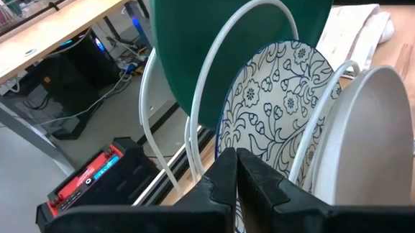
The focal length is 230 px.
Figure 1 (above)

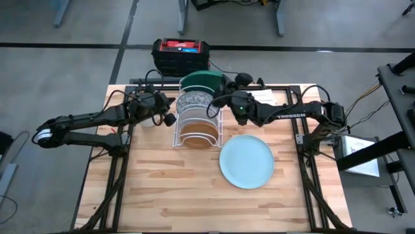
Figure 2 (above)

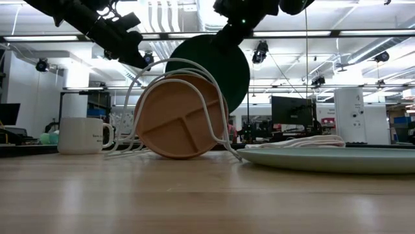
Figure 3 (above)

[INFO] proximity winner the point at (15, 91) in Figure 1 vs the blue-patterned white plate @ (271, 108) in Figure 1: the blue-patterned white plate @ (271, 108) in Figure 1
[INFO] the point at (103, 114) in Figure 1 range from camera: 212.1 cm
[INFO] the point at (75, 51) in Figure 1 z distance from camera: 207.5 cm
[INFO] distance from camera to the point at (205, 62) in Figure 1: 15.6 cm
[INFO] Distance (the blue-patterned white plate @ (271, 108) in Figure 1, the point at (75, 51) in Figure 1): 228.9 cm
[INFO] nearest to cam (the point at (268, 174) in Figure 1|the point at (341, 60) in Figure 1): the point at (268, 174) in Figure 1
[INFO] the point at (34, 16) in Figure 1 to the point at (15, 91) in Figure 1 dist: 65.8 cm
